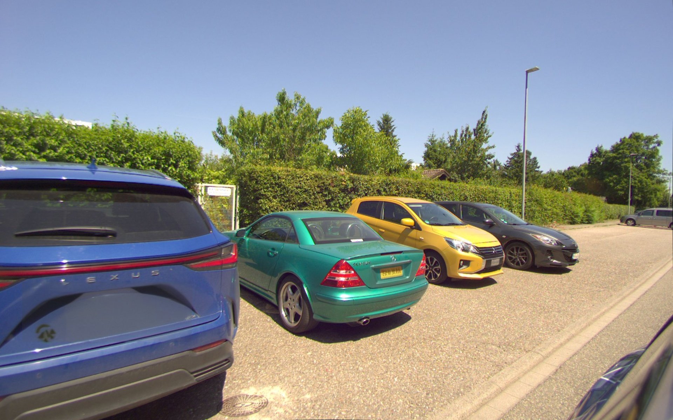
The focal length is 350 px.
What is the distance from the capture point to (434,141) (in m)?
48.7

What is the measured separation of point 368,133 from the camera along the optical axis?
12459 mm

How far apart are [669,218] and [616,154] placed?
3779cm

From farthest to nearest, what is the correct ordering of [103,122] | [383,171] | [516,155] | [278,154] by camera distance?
1. [516,155]
2. [383,171]
3. [278,154]
4. [103,122]

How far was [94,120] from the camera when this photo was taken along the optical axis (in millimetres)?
6635

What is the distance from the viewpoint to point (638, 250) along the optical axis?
12602mm

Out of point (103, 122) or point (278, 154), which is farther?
point (278, 154)

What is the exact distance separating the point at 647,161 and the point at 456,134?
6144 cm

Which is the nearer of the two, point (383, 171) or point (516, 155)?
point (383, 171)

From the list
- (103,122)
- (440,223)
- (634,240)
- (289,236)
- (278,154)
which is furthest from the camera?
(634,240)

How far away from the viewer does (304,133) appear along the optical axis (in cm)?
1072

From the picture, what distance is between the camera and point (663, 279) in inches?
302

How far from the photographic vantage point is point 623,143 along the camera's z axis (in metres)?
60.9

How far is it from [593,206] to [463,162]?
680 inches

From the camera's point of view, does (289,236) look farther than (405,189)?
No

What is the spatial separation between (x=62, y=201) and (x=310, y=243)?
2.49 metres

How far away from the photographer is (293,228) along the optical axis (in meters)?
4.34

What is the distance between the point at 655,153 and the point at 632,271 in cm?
7158

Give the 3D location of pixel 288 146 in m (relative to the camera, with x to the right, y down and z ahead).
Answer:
(-1.44, -1.89, 11.42)

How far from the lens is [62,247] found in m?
1.64

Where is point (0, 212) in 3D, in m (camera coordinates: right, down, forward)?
(-1.70, 0.03, 1.78)

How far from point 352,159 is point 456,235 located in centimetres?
783

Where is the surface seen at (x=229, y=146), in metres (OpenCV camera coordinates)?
(-3.76, -2.12, 12.78)
